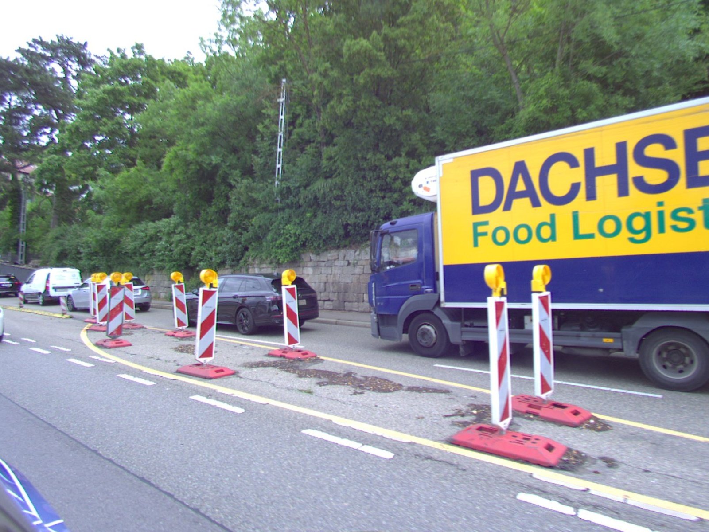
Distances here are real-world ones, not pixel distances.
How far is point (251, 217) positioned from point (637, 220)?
14869 mm

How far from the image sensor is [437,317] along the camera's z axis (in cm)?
759

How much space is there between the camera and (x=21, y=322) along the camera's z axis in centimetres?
1467

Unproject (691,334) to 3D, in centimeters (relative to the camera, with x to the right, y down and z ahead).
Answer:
(409, 81, 524)

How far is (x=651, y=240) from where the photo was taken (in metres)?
5.41

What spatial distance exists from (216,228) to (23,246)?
89.0 ft

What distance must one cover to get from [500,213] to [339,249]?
28.5ft

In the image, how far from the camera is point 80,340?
10.4 meters

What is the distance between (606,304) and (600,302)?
99 mm

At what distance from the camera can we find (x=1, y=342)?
32.6 feet

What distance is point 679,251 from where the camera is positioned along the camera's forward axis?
204 inches

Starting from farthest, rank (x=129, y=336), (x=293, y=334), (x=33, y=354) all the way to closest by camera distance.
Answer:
(x=129, y=336) → (x=293, y=334) → (x=33, y=354)

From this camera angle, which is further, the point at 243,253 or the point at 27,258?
the point at 27,258

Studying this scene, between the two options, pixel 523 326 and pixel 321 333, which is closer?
pixel 523 326

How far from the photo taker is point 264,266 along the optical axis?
1744 cm

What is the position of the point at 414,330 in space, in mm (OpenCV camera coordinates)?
(1073, 1137, 7912)

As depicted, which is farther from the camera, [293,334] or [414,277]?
[293,334]

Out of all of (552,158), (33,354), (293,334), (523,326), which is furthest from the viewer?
(293,334)

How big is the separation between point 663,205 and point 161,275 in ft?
71.6

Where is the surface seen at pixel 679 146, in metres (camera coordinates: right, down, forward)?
(3.92, -1.40, 5.22)

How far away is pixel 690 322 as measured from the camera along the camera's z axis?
5192mm

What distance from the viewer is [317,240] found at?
15.3 m

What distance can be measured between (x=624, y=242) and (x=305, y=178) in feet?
39.7
